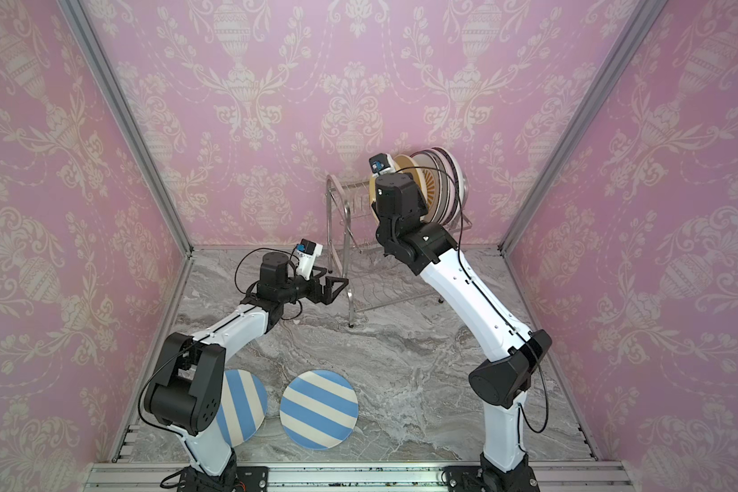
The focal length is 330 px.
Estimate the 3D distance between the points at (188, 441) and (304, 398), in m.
0.38
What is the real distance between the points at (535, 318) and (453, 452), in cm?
56.6
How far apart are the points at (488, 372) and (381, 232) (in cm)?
28.9
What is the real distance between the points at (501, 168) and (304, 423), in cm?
93.7
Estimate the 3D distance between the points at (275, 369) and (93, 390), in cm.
43.7
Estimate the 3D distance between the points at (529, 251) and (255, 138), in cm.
96.9
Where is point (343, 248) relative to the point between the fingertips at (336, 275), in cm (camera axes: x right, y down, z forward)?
1.9, -7.2, -1.9
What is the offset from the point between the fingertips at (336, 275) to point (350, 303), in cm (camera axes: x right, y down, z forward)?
4.2, 7.8, 6.5
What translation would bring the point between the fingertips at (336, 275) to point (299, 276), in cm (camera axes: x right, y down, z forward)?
-9.1, 0.3, -7.3
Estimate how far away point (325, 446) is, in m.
0.80
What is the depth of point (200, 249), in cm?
126.6
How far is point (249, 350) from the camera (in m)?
0.97
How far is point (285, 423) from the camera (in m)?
0.84
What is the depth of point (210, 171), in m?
1.03
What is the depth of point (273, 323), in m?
0.71
